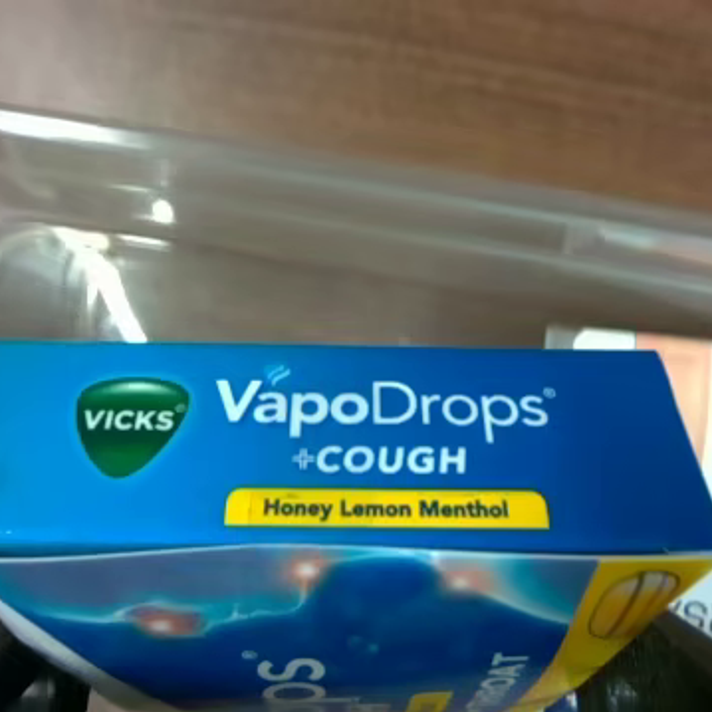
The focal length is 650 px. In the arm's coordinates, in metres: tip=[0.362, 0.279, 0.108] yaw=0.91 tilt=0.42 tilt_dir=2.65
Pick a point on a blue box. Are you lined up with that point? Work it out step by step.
Blue box: pixel (268, 526)
Where the gripper would land: (343, 590)
Gap right in the image ≈ -0.003 m
Gap up in the image ≈ 0.022 m
Image right, in the arm's axes = (cos(yaw), sin(yaw)) = (cos(0.91), sin(0.91)) = (0.614, 0.790)
Image up, in the arm's axes = (-sin(yaw), cos(yaw)) = (-0.790, 0.614)
Move = gap right · image right + gap up · image up = -0.003 · (0.614, 0.790) + 0.022 · (-0.790, 0.614) = (-0.019, 0.011) m
Target = tip + move = (0.362, 0.279) + (-0.019, 0.011) = (0.343, 0.290) m
Distance to move = √((-0.019)² + 0.011²) = 0.022 m
Lined up (within 0.02 m)? 0.022 ≥ 0.02, so no
